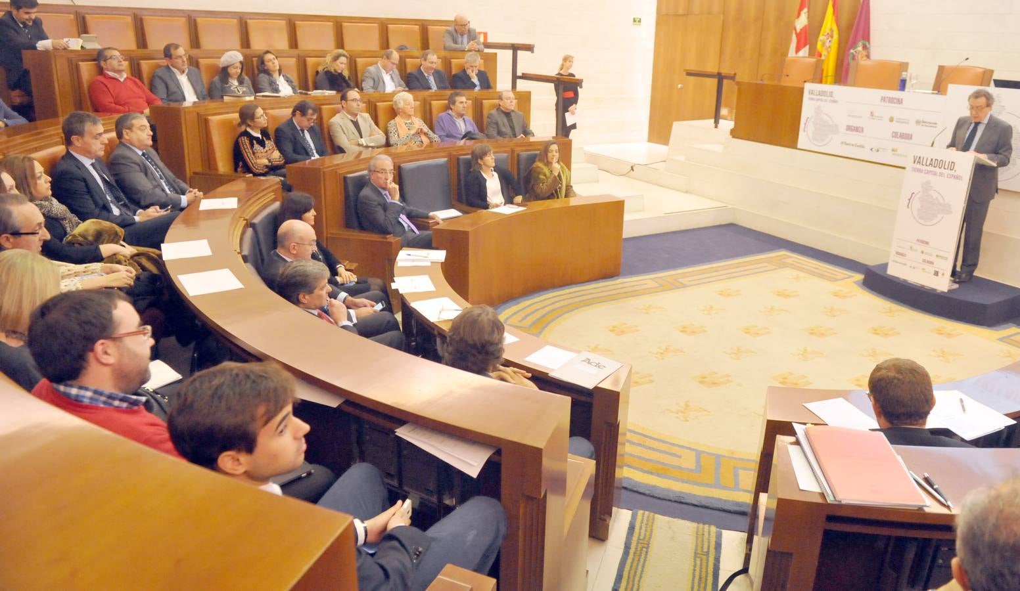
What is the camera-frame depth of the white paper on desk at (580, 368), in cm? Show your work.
Edges: (548, 375), (621, 363)
Real size across the view ~ 25.9 cm
Size in pixels = sqrt((621 - 548)**2 + (375 - 363)**2) = 74 px
Focal length ~ 730 px
Distance = focal length * real size / size in pixels = 730 * 25.9 / 74 = 255.5 cm
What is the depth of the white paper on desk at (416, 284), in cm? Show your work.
Edges: (391, 287), (433, 283)
Real size across the view ~ 20.2 cm
Size in pixels = sqrt((433 - 391)**2 + (287 - 283)**2) = 42 px
Distance = focal length * real size / size in pixels = 730 * 20.2 / 42 = 351.1 cm
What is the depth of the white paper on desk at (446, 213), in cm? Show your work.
Edges: (430, 213), (463, 213)
Real size across the view ~ 24.0 cm
Size in pixels = 463 - 430 = 33 px
Distance = focal length * real size / size in pixels = 730 * 24.0 / 33 = 530.9 cm
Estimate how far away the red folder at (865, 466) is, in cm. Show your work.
Edges: (805, 428), (927, 504)
Real size across the view ~ 33.2 cm
Size in pixels = sqrt((927 - 805)**2 + (504 - 428)**2) = 144 px
Distance = focal length * real size / size in pixels = 730 * 33.2 / 144 = 168.3 cm
